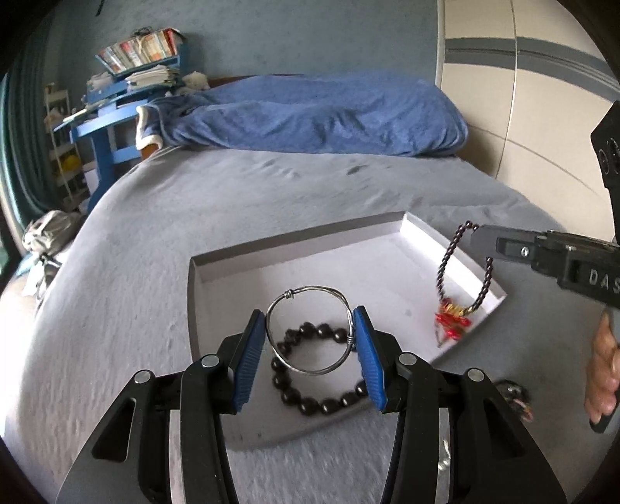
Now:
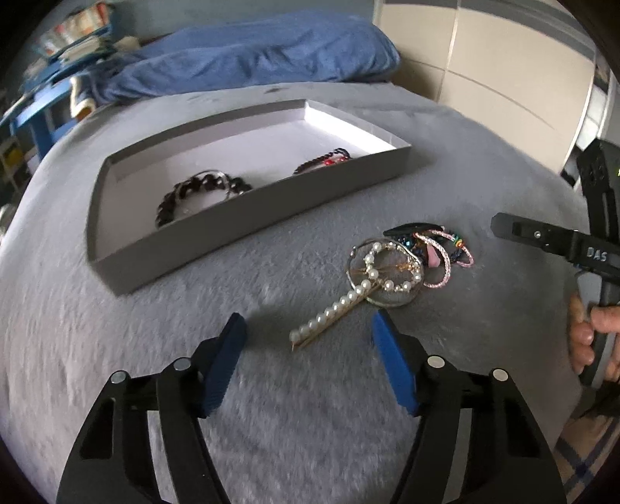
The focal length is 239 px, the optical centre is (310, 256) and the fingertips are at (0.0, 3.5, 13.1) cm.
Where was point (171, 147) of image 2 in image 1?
[265, 256]
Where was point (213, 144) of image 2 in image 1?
[310, 259]
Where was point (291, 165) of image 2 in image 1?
[400, 307]
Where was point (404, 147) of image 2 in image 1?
[502, 300]
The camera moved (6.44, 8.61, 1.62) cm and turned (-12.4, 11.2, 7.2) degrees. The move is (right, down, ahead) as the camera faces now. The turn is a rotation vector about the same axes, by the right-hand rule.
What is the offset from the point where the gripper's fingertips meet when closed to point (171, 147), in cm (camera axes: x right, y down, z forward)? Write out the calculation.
Match in image 1: (265, 256)
Lens distortion: too large to triangulate
Estimated depth ≈ 23.2 cm
Right of the camera ≈ -16.7 cm
Down from the camera ≈ -13.1 cm
From the fingertips = (right, down, depth) - fingertips = (-16.7, -13.1, 23.2) - (0.0, 3.5, 13.1) = (-16.7, -16.6, 10.1) cm
Is that point where the fingertips would close? no
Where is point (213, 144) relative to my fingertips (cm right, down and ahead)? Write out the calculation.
Match in image 1: (310, 259)
Lens distortion: too large to triangulate
Estimated depth ≈ 25.7 cm
Right of the camera ≈ -12.0 cm
Down from the camera ≈ -13.8 cm
From the fingertips = (right, down, depth) - fingertips = (-12.0, -13.8, 25.7) - (0.0, 3.5, 13.1) = (-12.0, -17.3, 12.6) cm
Is that point where the fingertips would close? no
